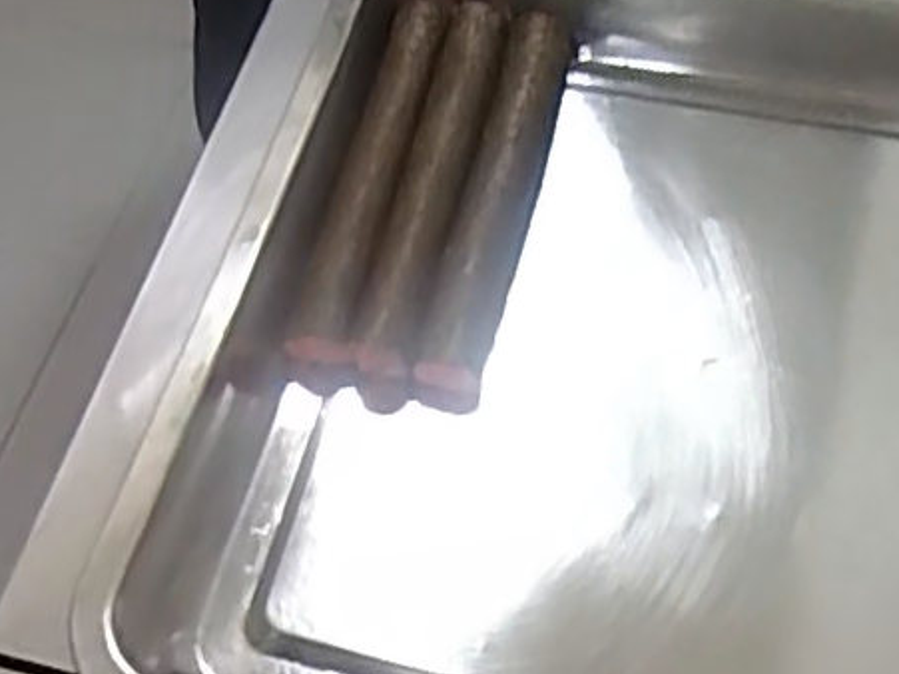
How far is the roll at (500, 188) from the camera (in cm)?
56.1
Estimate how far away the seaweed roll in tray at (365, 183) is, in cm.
57.1
